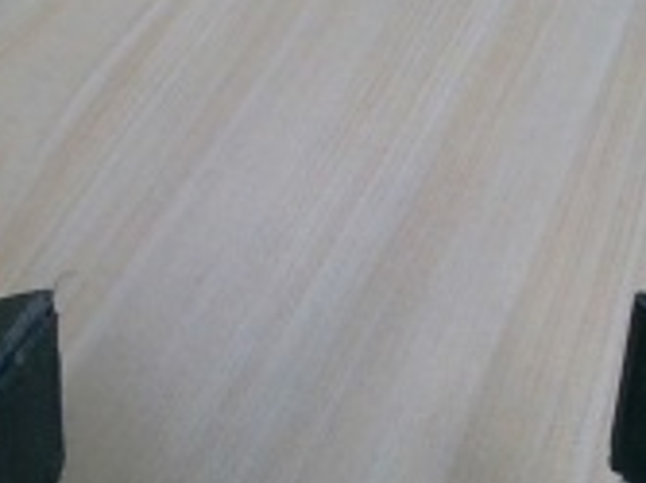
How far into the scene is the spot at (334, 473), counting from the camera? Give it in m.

0.158 m

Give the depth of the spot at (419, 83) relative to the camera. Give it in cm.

21.8 cm

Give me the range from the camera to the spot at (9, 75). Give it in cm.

22.8 cm

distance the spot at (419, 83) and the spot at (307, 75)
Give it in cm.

2.9 cm

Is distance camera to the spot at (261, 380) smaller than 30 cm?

yes

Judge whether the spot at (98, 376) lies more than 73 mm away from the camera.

yes

